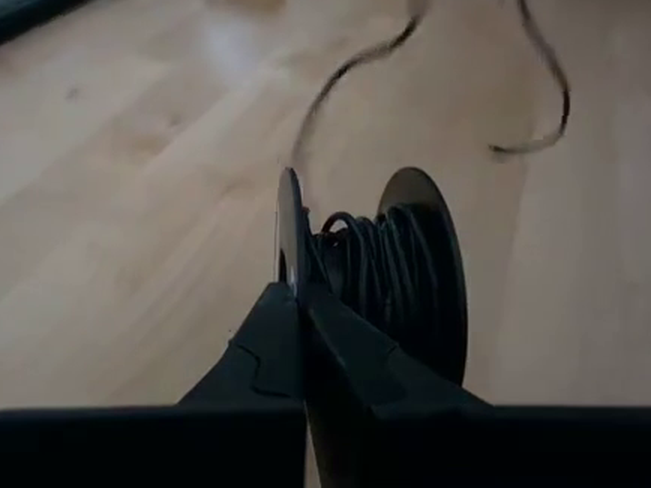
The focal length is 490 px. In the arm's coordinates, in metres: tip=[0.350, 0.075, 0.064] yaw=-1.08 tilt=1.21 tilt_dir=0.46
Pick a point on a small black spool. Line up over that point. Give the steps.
Small black spool: pixel (384, 286)
Spot straight below the gripper: (279, 436)
Offset right in the picture ≈ 0.024 m
Offset up in the picture ≈ 0.015 m
Picture right, in the arm's axes = (cos(yaw), sin(yaw)) = (cos(-1.08), sin(-1.08)) = (0.471, -0.882)
Picture up, in the arm's axes = (-sin(yaw), cos(yaw)) = (0.882, 0.471)
Move = offset right × picture right + offset up × picture up = 0.024 × (0.471, -0.882) + 0.015 × (0.882, 0.471) = (0.025, -0.014) m
New position = tip + move = (0.350, 0.075) + (0.025, -0.014) = (0.375, 0.061) m
Distance to move = √(0.025² + (-0.014)²) = 0.029 m
Lined up before moving (within 0.02 m)? 0.029 ≥ 0.02, so no
